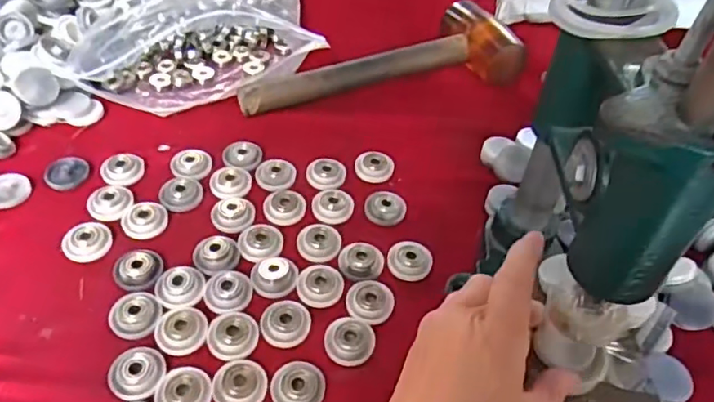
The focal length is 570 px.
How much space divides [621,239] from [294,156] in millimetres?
310

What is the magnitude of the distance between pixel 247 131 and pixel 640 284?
36.2 centimetres

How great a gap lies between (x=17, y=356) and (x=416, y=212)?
30.6cm

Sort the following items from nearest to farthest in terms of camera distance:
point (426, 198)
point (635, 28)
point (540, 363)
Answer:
point (635, 28), point (540, 363), point (426, 198)

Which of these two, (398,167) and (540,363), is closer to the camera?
(540,363)

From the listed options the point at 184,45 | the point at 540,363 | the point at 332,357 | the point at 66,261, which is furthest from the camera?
the point at 184,45

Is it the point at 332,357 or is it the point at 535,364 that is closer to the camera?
the point at 535,364

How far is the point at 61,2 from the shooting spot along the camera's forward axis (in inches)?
22.33

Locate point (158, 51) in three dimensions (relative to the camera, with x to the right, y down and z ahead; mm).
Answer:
(-210, -157, 598)

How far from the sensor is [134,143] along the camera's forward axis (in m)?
0.508

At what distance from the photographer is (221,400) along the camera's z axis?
35.6 centimetres

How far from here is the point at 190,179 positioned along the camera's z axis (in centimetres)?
47.8

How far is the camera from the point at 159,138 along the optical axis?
51.5 cm

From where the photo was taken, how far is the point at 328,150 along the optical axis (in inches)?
20.40

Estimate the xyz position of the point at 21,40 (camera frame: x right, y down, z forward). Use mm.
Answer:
(-311, -149, 527)

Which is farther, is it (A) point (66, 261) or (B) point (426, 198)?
(B) point (426, 198)

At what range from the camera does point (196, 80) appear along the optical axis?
58.5 centimetres

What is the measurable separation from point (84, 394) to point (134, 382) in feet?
0.098

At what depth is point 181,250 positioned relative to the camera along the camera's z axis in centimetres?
44.0

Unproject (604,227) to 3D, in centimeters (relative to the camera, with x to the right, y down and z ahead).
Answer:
(11.5, 1.2, 26.4)

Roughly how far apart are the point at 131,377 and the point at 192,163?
199 millimetres

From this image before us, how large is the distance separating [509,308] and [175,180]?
11.84 inches

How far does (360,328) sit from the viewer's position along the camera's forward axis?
0.389 m
